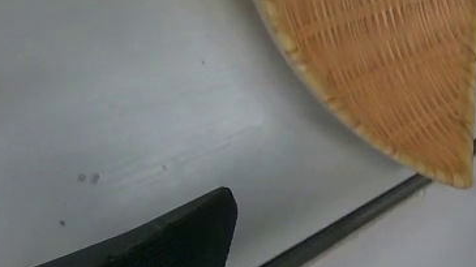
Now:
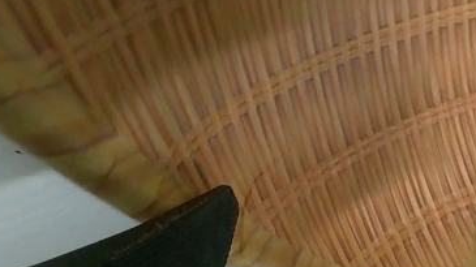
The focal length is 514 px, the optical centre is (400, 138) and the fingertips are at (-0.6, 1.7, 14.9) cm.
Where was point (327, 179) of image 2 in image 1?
[364, 88]
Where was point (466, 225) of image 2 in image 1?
[450, 127]
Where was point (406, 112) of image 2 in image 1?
[397, 56]
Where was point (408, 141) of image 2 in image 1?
[402, 73]
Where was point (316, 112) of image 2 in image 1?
[351, 45]
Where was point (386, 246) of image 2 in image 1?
[406, 135]
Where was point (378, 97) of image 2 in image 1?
[380, 44]
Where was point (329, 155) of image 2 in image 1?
[362, 73]
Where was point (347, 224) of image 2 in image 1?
[380, 116]
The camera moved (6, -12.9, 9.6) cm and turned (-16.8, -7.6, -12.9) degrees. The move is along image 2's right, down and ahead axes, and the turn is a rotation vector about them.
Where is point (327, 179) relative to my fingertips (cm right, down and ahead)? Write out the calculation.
Match in image 1: (364, 88)
Lens distortion: small
Without the rotation = (364, 88) rotated by (16.8, 7.6, 12.9) degrees = (463, -72)
Disparity in y = -72 - 179 = -251 px
Pixels from centre = -72 - 138 = -210 px
Depth = (focal length · move down - pixels from centre · move ahead) / disparity = (514 · (-12.9) - (-210) · 9.6) / (-251) = (-6630.6 - (-2016)) / (-251) = -4614.6 / (-251) = 18.4 cm
Right of the camera = (x - centre x) · depth / focal length = (327 - 400) · 18.4 / 514 = -2.6 cm
Down from the camera = (y - centre y) · depth / focal length = (179 - 138) · 18.4 / 514 = 1.5 cm
Offset = (right, down, depth) - fingertips = (-2.6, 1.5, 18.4) - (-0.6, 1.7, 14.9) = (-2.0, -0.2, 3.5) cm
Between the fingers? no
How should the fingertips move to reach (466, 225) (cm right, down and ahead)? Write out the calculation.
Match in image 1: (450, 127)
Lens distortion: small
Without the rotation = (450, 127) rotated by (16.8, 7.6, 12.9) degrees = (543, -9)
Disparity in y = -9 - 225 = -234 px
Pixels from centre = -9 - 138 = -147 px
Depth = (focal length · move down - pixels from centre · move ahead) / disparity = (514 · (-12.9) - (-147) · 9.6) / (-234) = (-6630.6 - (-1411.2)) / (-234) = -5219.4 / (-234) = 22.3 cm
Right of the camera = (x - centre x) · depth / focal length = (466 - 400) · 22.3 / 514 = 2.9 cm
Down from the camera = (y - centre y) · depth / focal length = (225 - 138) · 22.3 / 514 = 3.8 cm
Offset = (right, down, depth) - fingertips = (2.9, 3.8, 22.3) - (-0.6, 1.7, 14.9) = (3.5, 2.1, 7.4) cm
Between the fingers? no
